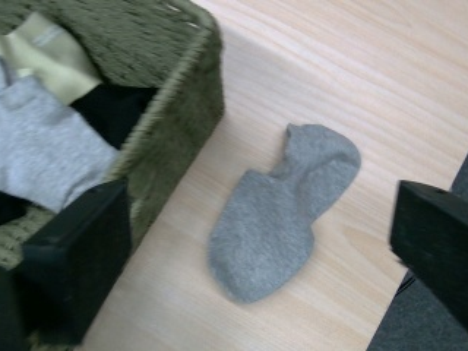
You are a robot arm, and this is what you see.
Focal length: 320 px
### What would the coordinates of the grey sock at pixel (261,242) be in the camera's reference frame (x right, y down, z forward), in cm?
(2.2, 5.2, 24.6)

